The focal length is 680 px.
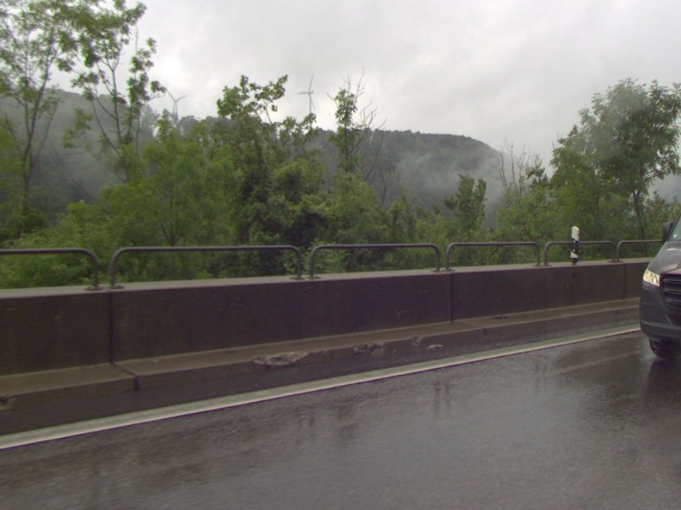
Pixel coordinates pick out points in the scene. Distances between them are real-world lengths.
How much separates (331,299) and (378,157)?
2064 centimetres

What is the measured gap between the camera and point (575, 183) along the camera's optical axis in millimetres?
25016

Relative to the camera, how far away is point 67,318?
6682 millimetres

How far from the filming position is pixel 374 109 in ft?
76.7

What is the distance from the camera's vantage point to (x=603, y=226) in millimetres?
23243

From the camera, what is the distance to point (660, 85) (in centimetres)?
2235

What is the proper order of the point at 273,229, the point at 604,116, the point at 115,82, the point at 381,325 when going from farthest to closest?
the point at 604,116
the point at 115,82
the point at 273,229
the point at 381,325

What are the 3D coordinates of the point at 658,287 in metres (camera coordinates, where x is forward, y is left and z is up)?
(7.61, -3.62, -0.36)

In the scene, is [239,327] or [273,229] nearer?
[239,327]

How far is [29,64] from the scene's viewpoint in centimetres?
1808

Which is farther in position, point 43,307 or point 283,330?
point 283,330

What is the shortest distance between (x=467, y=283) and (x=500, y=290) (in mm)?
740

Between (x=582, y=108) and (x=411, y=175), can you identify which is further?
(x=582, y=108)

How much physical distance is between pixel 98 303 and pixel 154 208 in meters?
5.98

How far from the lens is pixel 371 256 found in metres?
17.1

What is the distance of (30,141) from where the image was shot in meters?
17.6

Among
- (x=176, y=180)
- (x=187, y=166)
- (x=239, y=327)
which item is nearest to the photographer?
(x=239, y=327)

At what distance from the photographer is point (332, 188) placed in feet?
60.1

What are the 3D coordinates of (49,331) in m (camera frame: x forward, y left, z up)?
(6.59, 2.71, -0.68)

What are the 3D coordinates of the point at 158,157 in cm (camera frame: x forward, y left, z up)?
(1211, 317, 165)

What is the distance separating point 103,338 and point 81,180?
1434 centimetres

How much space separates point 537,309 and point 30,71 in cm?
1411

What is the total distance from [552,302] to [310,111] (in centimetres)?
1308
